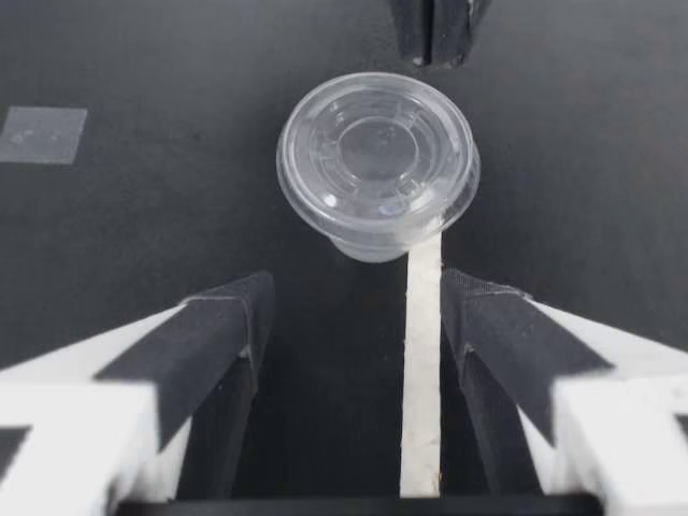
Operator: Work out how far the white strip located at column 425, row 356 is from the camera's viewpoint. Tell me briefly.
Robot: Approximately 6.8 inches.
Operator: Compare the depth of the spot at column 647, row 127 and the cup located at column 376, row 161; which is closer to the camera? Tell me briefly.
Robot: The cup located at column 376, row 161 sits closer.
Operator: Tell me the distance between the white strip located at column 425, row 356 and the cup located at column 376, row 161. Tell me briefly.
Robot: About 2.0 inches apart.
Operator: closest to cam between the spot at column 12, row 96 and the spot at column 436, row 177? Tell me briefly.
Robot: The spot at column 436, row 177 is nearer.
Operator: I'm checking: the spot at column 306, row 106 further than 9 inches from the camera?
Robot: no
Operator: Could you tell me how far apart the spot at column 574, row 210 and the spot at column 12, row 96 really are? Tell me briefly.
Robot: approx 6.6 inches
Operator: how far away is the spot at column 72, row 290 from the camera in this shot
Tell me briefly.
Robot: 7.0 inches.
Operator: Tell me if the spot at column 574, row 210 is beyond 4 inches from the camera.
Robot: yes
